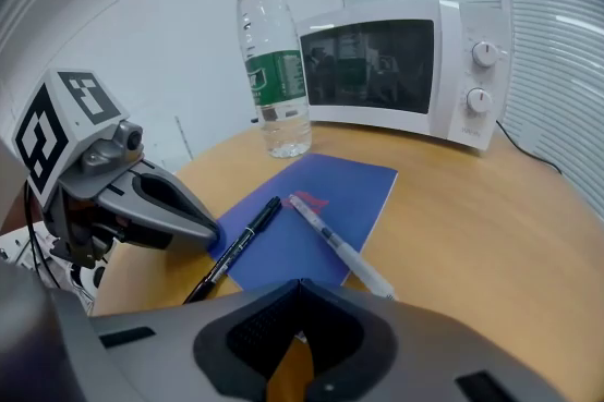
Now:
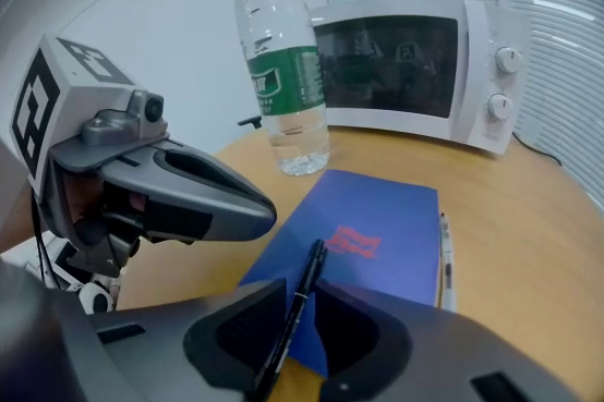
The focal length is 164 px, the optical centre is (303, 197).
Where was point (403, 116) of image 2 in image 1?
[386, 112]
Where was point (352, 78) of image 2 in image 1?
[341, 79]
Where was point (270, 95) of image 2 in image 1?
[259, 89]
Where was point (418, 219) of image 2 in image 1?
[370, 192]
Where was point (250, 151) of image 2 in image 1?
[250, 140]
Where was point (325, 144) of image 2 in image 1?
[306, 132]
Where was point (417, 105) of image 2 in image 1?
[398, 102]
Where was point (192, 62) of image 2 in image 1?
[213, 60]
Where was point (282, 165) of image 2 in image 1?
[271, 150]
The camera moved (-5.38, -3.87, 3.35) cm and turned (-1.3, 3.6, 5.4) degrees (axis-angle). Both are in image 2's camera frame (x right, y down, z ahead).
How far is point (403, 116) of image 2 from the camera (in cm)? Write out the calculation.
Match in image 1: (386, 112)
Lens distortion: too large to triangulate
Depth by eye ~ 25.3 cm
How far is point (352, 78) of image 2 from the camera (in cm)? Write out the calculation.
Match in image 1: (341, 79)
Lens distortion: too large to triangulate
Depth by eye ~ 26.0 cm
